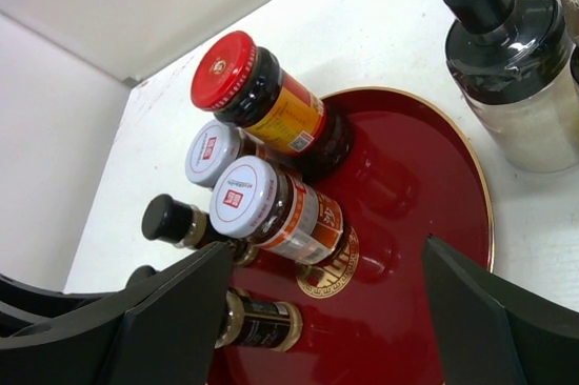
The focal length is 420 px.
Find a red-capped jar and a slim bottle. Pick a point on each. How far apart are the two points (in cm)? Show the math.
Red-capped jar: at (242, 84), depth ≈ 29.0 cm
Slim bottle: at (508, 45), depth ≈ 18.7 cm
Offset across the image ≈ 14.5 cm
Depth offset = 29.0 − 18.7 = 10.3 cm
Distance = √(offset across the image² + depth offset²) = √(14.5² + 10.3²) = 17.8 cm
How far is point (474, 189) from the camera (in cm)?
29.0
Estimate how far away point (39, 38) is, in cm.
78.2
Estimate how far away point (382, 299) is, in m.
0.305
